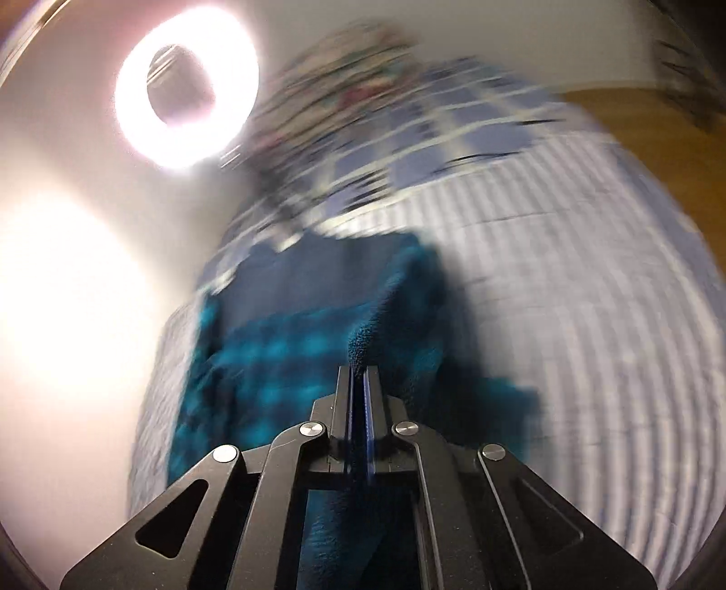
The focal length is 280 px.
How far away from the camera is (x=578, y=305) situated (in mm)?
172

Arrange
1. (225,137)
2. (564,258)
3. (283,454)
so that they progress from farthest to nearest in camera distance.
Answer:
(225,137) > (564,258) > (283,454)

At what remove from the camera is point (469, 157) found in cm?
36.6

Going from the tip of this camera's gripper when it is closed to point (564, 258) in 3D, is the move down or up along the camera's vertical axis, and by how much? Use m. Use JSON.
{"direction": "up", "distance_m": 0.077}

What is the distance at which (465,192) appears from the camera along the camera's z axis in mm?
307

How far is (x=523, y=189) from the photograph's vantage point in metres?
0.261

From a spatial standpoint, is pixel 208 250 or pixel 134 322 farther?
pixel 208 250

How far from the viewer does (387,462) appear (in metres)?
0.068

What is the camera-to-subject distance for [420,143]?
47.2cm

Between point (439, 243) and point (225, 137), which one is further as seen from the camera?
point (225, 137)

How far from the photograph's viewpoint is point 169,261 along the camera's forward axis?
26.82 inches

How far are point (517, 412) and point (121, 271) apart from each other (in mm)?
833

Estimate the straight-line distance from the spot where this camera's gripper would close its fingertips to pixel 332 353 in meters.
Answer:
0.153

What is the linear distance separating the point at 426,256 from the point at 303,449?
0.760ft

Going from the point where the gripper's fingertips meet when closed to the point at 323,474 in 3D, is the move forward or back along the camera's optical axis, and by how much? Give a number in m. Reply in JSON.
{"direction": "back", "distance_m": 0.064}

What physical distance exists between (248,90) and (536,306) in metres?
0.443

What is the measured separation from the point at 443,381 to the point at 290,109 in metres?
0.954

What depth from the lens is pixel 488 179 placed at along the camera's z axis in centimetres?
29.8

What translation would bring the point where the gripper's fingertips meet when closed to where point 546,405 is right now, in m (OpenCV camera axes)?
(0.131, 0.034, 0.024)

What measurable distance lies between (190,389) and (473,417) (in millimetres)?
371

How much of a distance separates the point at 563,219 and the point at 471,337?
158mm

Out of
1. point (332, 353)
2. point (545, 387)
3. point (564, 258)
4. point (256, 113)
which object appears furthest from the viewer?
point (256, 113)

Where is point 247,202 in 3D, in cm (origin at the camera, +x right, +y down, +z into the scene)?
(-38.0, -35.6, 89.0)

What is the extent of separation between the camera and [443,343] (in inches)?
8.63

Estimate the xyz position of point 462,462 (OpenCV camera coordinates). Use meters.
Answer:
(0.029, 0.044, 0.065)

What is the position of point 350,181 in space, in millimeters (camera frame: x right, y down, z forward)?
(-11, -243, 523)

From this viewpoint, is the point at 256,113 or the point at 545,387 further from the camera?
the point at 256,113
